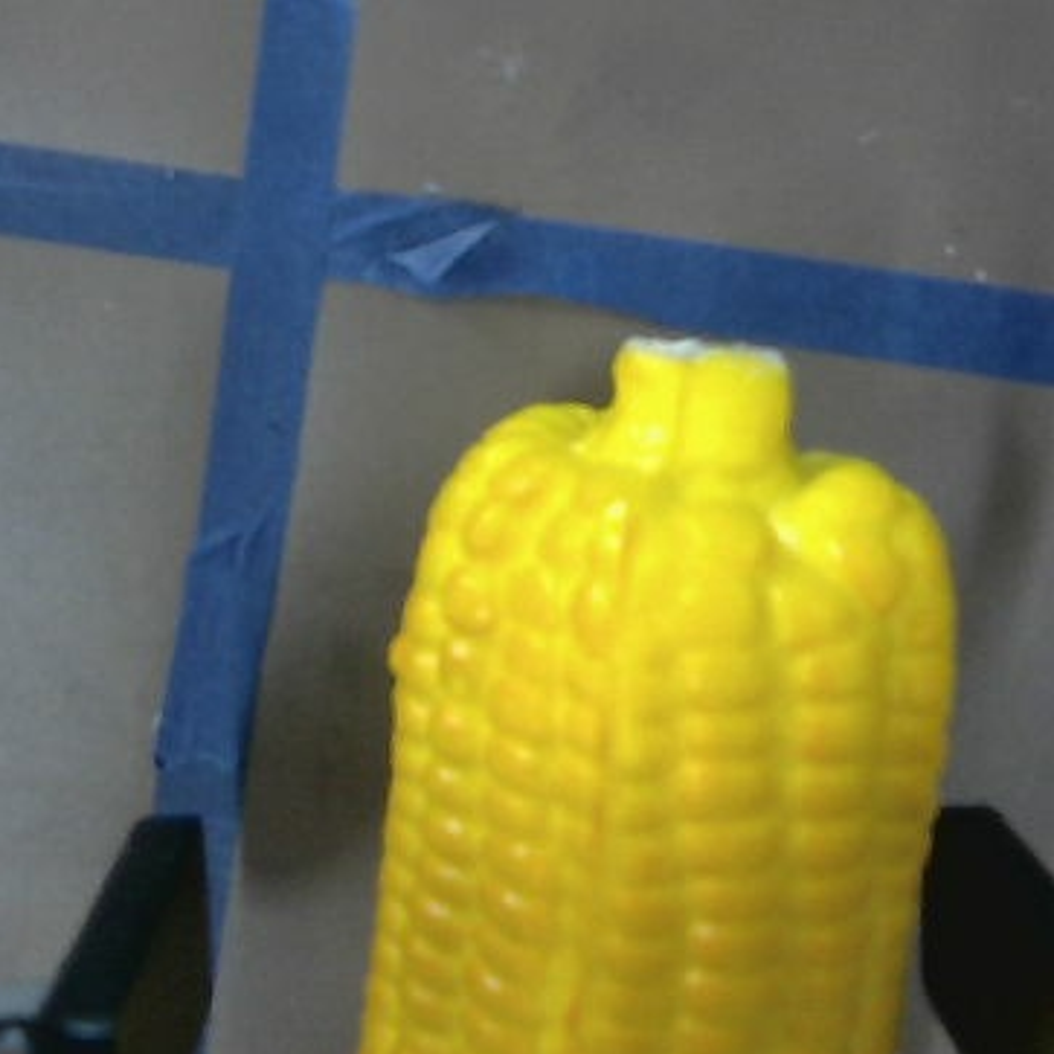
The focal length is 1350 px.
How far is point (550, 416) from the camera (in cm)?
13.0
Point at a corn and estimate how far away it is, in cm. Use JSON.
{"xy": [675, 666], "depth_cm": 10.6}
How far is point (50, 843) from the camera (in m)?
0.155
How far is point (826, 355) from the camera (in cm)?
14.8
